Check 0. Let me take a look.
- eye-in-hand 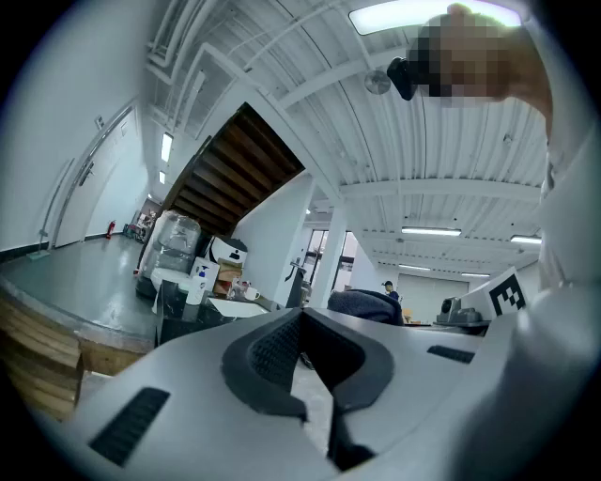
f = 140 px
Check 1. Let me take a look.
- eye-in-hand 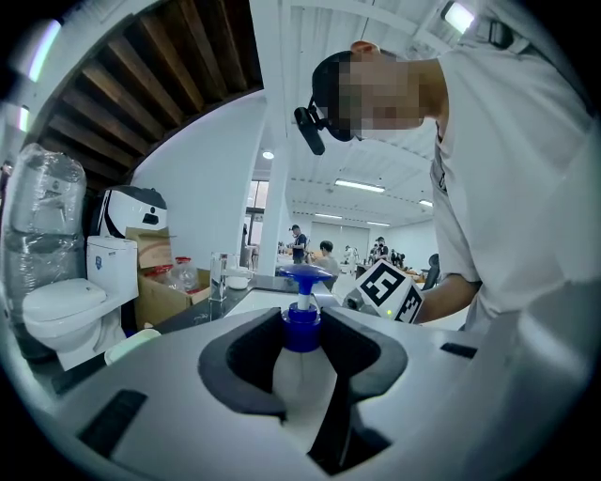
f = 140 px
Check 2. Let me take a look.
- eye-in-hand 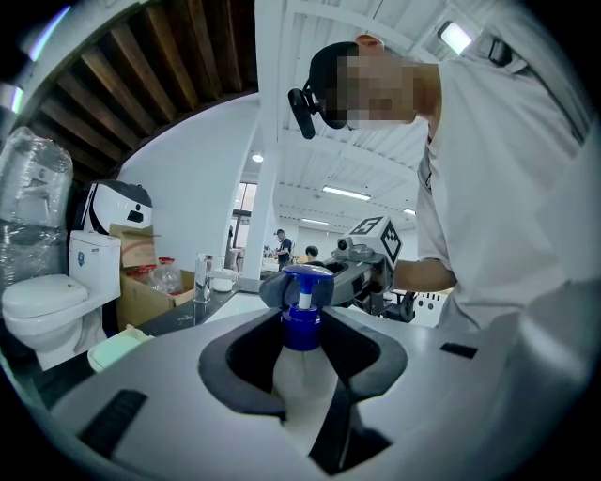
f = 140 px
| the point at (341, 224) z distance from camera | 490 centimetres |
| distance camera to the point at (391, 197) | 332 centimetres |
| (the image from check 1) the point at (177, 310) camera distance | 57 centimetres |
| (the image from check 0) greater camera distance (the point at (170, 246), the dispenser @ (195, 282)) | The point at (170, 246) |
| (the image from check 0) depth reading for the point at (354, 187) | 225 centimetres |
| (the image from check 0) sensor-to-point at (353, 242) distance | 449 centimetres |
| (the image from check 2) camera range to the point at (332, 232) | 519 centimetres |
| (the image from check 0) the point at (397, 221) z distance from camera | 278 centimetres |
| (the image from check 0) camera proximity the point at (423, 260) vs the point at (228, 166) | The point at (228, 166) |
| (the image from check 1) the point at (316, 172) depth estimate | 319 centimetres |
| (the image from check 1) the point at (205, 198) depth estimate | 112 centimetres |
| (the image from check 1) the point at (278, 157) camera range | 207 centimetres |
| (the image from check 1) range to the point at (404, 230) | 442 centimetres |
